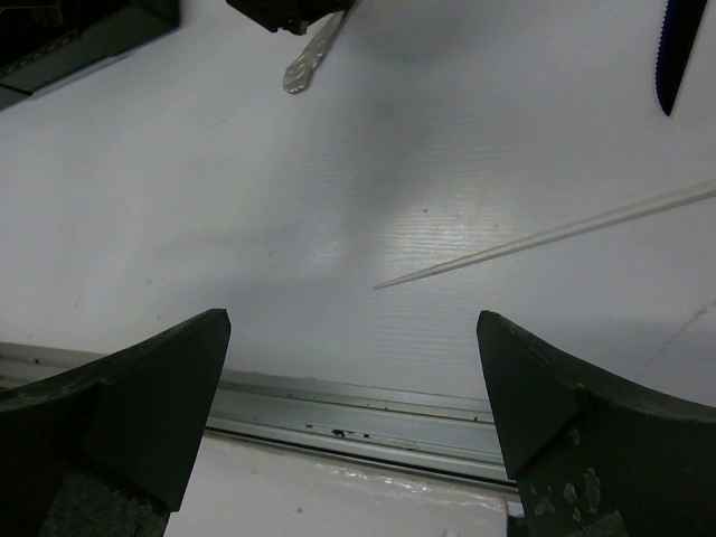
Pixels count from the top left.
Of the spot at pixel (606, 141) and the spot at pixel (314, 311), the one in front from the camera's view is the spot at pixel (606, 141).
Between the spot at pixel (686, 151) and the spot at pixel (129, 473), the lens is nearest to the spot at pixel (129, 473).
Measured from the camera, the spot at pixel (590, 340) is 277mm away.
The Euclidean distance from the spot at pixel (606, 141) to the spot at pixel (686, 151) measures 43mm.
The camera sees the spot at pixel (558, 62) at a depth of 285mm.
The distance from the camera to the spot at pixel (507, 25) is 300mm.
